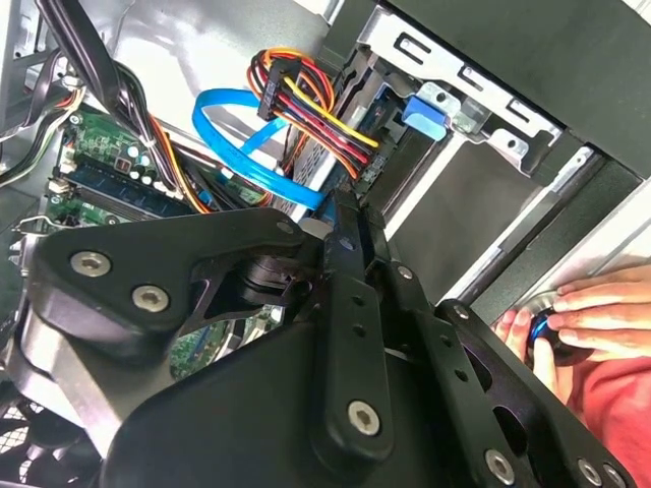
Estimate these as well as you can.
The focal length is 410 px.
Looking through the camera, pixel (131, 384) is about 0.066 m away.
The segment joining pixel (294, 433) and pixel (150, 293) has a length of 0.034 m.
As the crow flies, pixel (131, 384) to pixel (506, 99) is 0.140 m.
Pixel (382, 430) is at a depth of 0.062 m.
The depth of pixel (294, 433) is 0.062 m.
